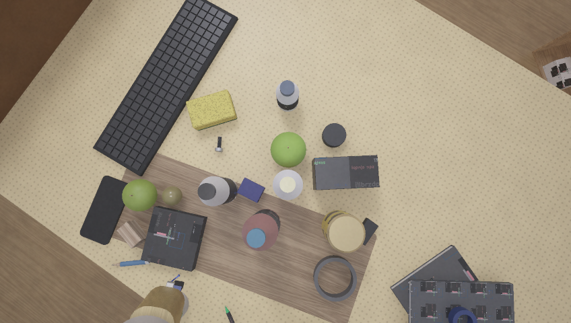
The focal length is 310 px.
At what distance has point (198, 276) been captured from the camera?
0.695m

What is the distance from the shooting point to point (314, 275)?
2.202 ft

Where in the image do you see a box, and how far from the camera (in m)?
[174, 238], 0.675 m

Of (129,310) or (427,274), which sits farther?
(129,310)

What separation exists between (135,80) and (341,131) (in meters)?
0.492

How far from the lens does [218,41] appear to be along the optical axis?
725mm

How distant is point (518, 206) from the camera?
0.696 metres

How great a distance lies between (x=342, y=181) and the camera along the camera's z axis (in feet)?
2.061

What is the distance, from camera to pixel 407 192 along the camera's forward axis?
0.703 meters

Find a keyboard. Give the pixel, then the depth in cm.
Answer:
(165, 85), 71.5 cm

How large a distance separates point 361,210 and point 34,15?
82.2 centimetres

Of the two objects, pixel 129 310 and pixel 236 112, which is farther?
pixel 129 310

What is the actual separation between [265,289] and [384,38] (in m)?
0.641

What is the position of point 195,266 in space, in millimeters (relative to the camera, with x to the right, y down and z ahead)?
(-202, 236, 695)

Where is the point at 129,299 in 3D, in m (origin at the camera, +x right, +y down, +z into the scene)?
(-0.716, 0.636, 1.423)

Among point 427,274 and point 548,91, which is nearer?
point 427,274

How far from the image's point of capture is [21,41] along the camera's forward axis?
665 mm

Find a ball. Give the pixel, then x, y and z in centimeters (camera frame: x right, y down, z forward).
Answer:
(172, 196), at (-24.5, 7.5, 66.9)

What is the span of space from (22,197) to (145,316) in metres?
0.624

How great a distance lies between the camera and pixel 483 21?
1.503 meters
